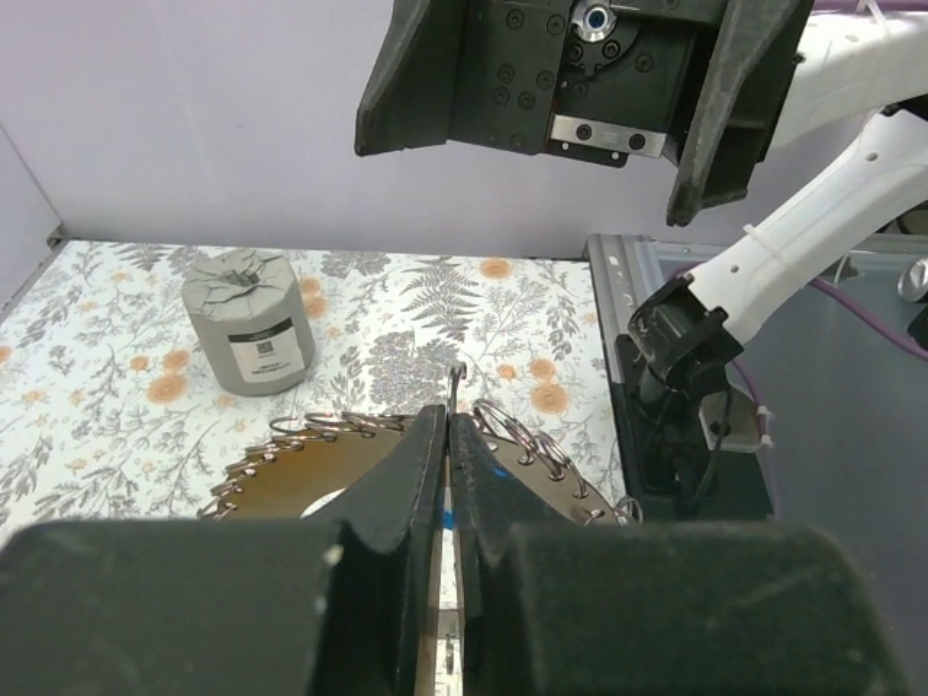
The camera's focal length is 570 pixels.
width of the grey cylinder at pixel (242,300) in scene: 0.10 metres
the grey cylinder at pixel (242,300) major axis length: 0.15 metres
